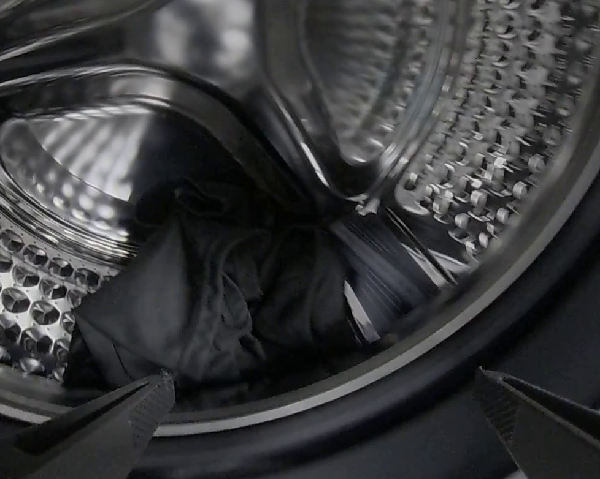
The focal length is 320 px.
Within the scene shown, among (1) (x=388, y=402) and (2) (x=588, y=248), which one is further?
(1) (x=388, y=402)

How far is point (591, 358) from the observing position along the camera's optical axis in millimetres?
95

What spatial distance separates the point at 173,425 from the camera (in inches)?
5.20

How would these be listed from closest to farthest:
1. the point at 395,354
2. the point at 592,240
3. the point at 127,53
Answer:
1. the point at 592,240
2. the point at 395,354
3. the point at 127,53

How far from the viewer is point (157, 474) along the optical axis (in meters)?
0.115

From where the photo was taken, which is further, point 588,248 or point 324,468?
point 324,468

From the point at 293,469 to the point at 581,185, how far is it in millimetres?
186

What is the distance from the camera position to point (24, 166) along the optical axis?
226 millimetres

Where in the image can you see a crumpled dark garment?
(219, 301)

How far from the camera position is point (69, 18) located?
170mm

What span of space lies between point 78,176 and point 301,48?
8.91 inches

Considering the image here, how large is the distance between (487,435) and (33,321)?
1.035 ft

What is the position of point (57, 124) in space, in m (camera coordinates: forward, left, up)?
(0.222, 0.206, 0.093)

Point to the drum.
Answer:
[515, 54]

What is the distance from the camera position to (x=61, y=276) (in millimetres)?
258

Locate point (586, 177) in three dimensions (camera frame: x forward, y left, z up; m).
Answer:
(0.110, -0.129, 0.026)

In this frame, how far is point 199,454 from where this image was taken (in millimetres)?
127

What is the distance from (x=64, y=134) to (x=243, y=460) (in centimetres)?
27.7

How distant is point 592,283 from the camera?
0.102 meters
